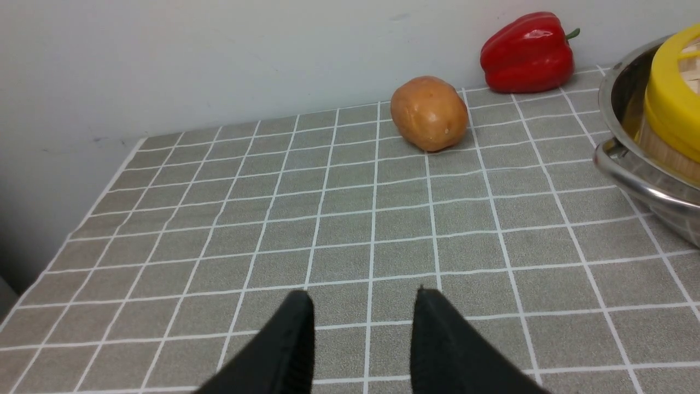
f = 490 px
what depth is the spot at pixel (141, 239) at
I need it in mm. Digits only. 378
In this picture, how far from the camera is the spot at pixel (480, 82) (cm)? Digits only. 48.4
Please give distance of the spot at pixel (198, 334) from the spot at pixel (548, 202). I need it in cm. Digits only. 23.9
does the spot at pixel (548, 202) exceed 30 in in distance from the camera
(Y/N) N
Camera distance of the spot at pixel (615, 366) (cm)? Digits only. 23.5
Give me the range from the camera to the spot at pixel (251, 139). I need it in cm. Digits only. 47.5
